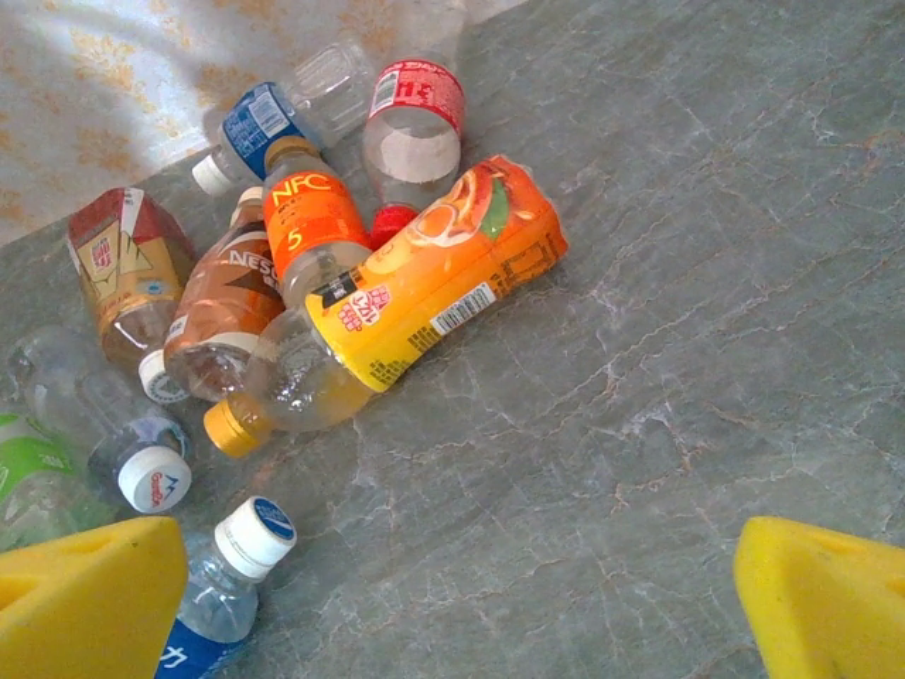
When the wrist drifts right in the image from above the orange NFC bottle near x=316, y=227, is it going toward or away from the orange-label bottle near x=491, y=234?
Toward.
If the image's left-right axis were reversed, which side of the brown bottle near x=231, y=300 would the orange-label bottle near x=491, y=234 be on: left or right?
Left.
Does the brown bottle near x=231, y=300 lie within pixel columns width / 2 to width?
No.
